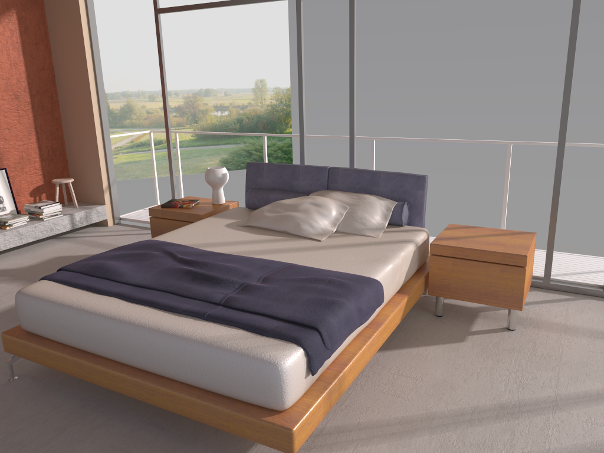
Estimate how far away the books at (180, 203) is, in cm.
494.6
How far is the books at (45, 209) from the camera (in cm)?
584.3
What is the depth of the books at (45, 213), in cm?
585.2
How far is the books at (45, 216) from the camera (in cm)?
584.8
